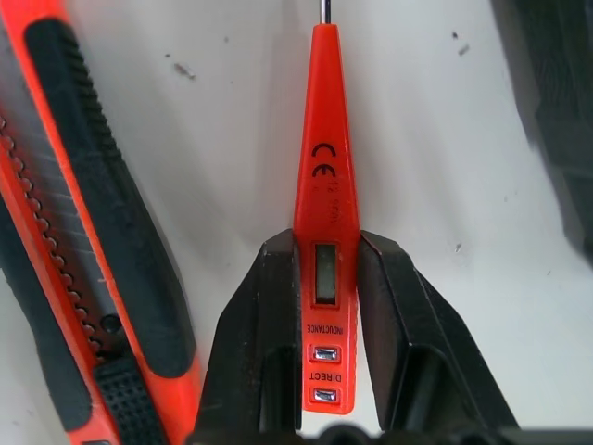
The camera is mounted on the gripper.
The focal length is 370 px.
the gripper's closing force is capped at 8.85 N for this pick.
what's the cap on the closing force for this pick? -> the closing force is capped at 8.85 N.
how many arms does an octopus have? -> an octopus has eight arms.
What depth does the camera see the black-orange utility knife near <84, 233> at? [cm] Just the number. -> 9.0
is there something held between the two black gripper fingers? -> yes, there is
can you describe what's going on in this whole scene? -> a black gripper is holding a slim red-orange tester with a small display over a pale surface. a red-orange and black utility knife lies on the left, and part of a dark object shows at the right edge. there are a few small specks of debris on the surface.
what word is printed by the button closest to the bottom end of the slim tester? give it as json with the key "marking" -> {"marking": "DIRECT"}
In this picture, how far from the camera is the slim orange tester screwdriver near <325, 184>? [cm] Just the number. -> 8.9
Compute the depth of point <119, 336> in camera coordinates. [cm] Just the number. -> 9.9
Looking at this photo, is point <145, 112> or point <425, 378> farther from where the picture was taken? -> point <145, 112>
